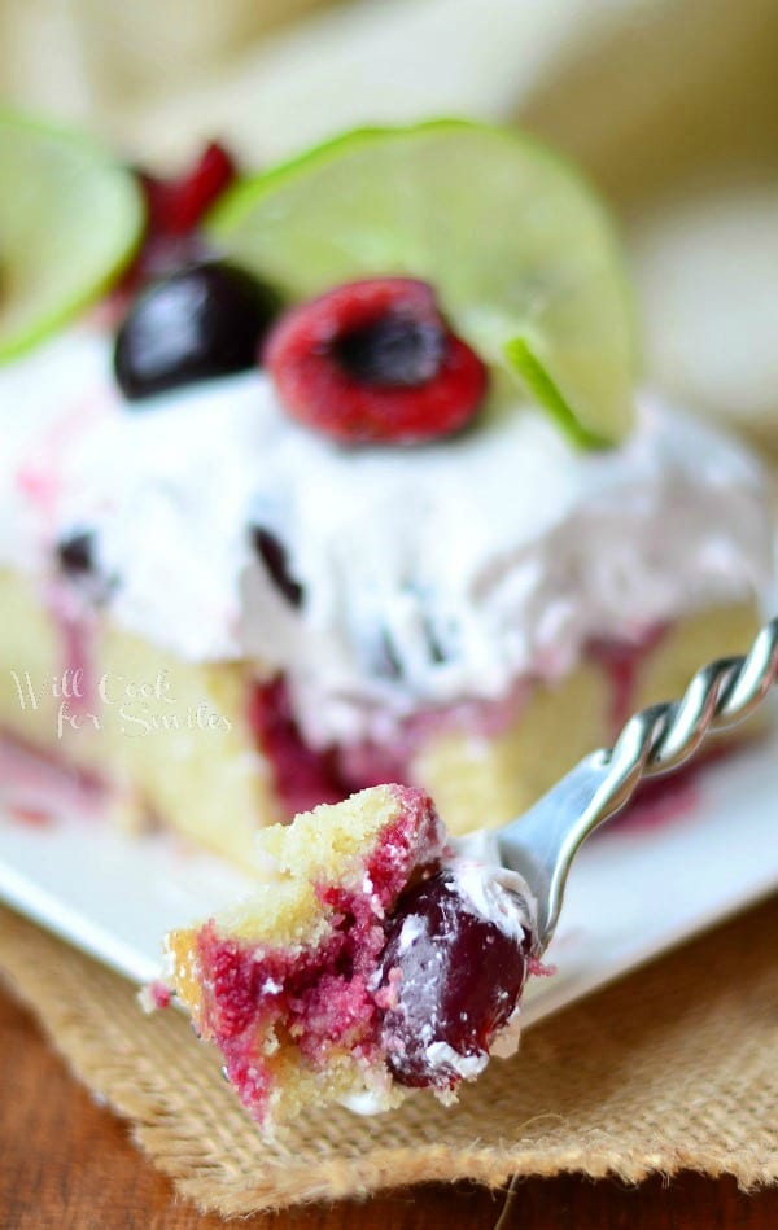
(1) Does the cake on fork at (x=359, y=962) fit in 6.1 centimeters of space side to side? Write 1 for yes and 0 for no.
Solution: 1
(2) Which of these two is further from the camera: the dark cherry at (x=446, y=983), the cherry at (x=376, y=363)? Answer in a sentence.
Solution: Of the dark cherry at (x=446, y=983) and the cherry at (x=376, y=363), the one farther from the camera is the cherry.
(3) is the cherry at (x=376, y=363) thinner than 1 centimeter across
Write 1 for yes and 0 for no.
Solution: 0
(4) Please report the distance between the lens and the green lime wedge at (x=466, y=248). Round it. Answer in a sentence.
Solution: Seen from the camera, the green lime wedge at (x=466, y=248) lies at a depth of 29 centimeters.
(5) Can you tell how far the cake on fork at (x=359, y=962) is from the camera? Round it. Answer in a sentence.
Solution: From the look of it, the cake on fork at (x=359, y=962) is 19 centimeters from the camera.
